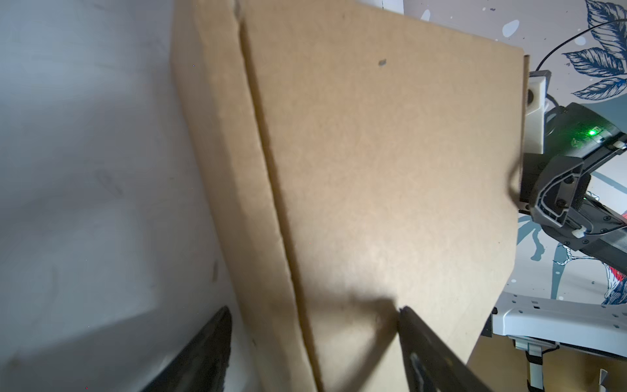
Query: Which way is the cardboard at (353, 113) from the gripper, left or right?
Result: I'm going with right.
Query: Would the gripper still be short of the cardboard at (353, 113) after advancing 1.3 inches in the direction it points?
Result: no
